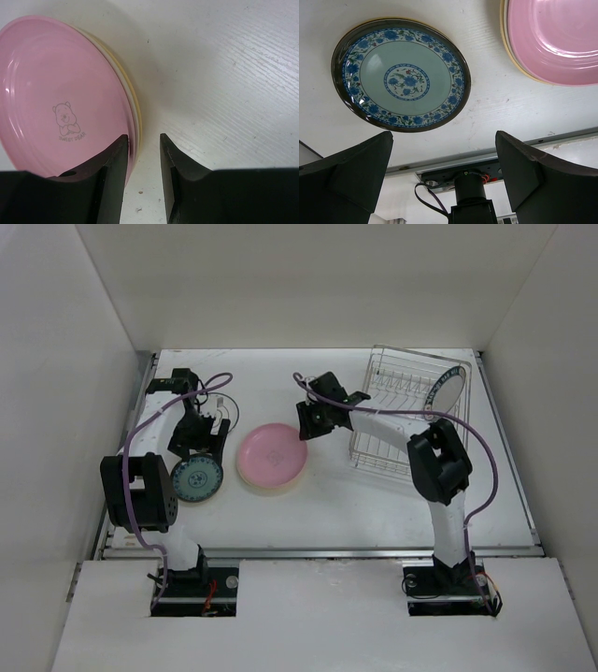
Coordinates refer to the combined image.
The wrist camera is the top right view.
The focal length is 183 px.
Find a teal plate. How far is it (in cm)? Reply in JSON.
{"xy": [402, 74], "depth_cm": 20.9}
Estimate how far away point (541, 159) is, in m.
0.084
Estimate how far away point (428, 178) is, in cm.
41.5
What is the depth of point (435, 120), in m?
0.254
